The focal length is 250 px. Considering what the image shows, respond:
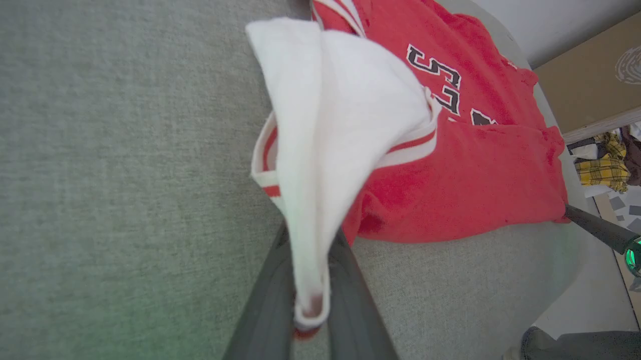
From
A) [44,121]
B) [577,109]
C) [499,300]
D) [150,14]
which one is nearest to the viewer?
[44,121]

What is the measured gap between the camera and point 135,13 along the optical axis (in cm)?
10.3

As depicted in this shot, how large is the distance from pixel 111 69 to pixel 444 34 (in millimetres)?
260

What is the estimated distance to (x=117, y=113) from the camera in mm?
90

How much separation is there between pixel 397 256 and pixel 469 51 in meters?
0.225

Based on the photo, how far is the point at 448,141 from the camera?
0.174 m

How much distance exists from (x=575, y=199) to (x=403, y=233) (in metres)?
0.380

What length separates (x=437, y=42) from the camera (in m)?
0.225

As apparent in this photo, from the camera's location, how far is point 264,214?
10.9 centimetres

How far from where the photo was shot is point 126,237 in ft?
0.274

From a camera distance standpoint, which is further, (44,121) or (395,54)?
(395,54)

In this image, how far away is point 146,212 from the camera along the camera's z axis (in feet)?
0.288

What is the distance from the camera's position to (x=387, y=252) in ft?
0.462

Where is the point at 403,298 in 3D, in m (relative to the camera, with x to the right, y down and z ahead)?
(0.047, 0.072, 0.141)

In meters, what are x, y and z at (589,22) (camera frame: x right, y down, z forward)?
(0.820, -0.462, 0.697)

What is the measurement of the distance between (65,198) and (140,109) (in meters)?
0.039

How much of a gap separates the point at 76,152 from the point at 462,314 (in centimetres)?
22.3

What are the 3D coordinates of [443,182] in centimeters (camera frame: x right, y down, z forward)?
(8.3, 0.6, 16.7)

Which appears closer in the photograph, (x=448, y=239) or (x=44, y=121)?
(x=44, y=121)

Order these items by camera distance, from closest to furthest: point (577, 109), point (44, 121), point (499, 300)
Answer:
point (44, 121), point (499, 300), point (577, 109)

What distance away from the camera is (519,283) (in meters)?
0.214

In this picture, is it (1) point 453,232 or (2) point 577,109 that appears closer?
(1) point 453,232

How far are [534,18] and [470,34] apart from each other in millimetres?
657
